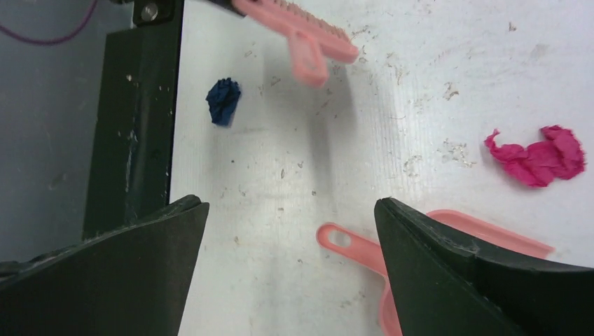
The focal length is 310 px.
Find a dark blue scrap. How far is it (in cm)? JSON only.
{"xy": [225, 92], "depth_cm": 38.7}
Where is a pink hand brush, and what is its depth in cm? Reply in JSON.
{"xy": [306, 34], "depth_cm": 21.1}
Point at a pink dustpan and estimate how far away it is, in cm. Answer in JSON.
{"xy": [361, 251], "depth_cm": 29.0}
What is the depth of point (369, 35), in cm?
36.9
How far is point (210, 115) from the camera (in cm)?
40.7
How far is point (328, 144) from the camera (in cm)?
35.6
